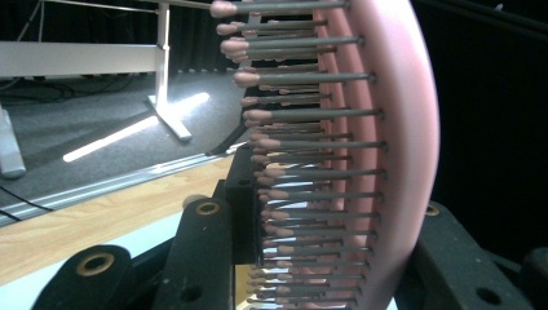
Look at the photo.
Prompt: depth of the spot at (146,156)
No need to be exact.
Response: About 1.4 m.

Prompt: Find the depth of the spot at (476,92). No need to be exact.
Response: About 0.8 m.

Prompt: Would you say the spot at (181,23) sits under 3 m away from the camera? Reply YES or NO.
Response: YES.

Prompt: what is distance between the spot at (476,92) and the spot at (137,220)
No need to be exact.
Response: About 1.0 m.

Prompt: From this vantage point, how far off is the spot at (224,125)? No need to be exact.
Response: About 1.8 m.

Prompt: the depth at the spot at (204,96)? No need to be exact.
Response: About 2.0 m.

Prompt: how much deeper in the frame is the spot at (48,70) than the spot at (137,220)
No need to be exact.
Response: About 0.9 m.

